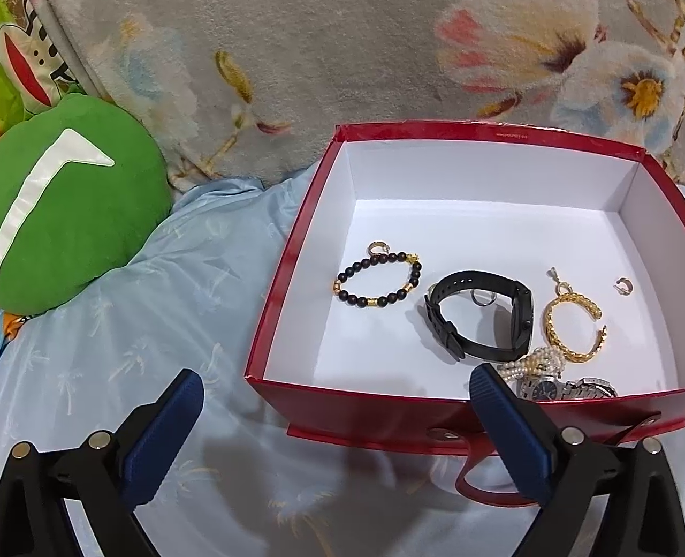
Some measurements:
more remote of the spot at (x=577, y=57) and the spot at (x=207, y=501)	The spot at (x=577, y=57).
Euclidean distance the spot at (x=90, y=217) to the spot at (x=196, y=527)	37.3 cm.
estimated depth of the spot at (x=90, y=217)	32.5 cm.
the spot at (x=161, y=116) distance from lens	35.1 cm.
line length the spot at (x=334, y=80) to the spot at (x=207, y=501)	38.7 cm.
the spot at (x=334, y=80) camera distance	30.2 cm.
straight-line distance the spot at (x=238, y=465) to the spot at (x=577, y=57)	47.2 cm.
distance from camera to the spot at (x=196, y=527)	15.3 cm.
